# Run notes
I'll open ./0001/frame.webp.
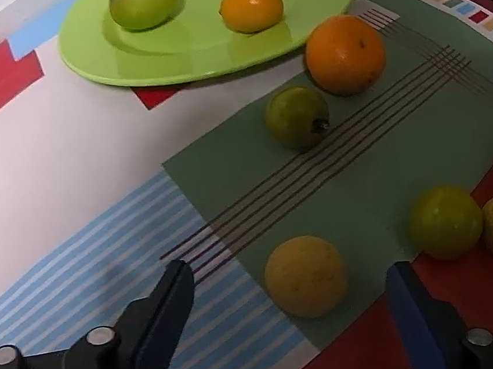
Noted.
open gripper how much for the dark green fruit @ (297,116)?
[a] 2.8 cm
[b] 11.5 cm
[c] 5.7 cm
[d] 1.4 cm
a
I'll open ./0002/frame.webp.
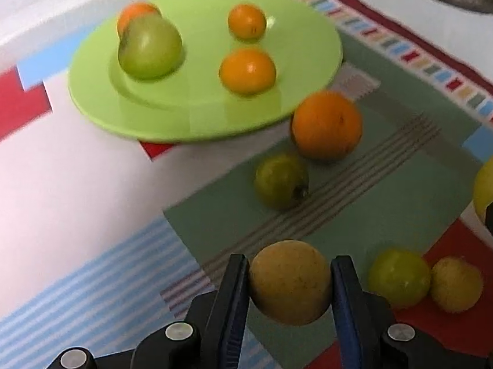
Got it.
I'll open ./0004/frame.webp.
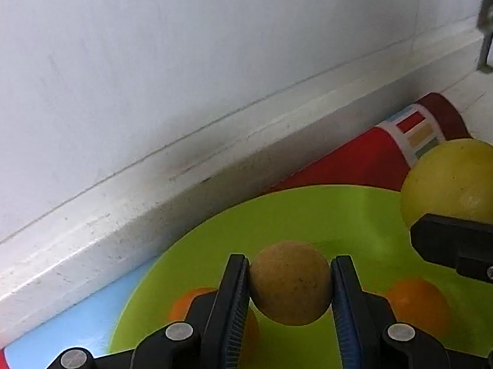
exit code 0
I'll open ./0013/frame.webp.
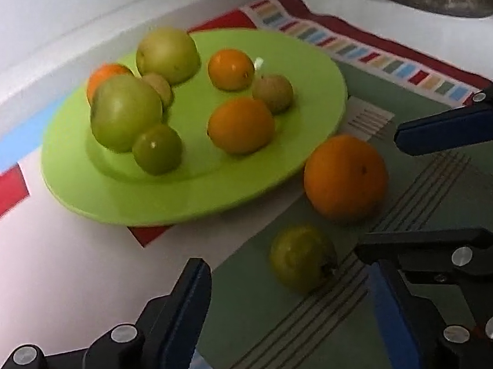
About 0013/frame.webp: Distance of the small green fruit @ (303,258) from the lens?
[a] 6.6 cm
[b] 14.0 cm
b
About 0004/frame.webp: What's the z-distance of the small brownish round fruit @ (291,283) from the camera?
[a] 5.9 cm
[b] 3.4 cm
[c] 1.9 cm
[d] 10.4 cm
d
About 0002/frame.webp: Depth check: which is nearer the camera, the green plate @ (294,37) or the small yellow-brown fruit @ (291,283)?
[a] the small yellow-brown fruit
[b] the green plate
a
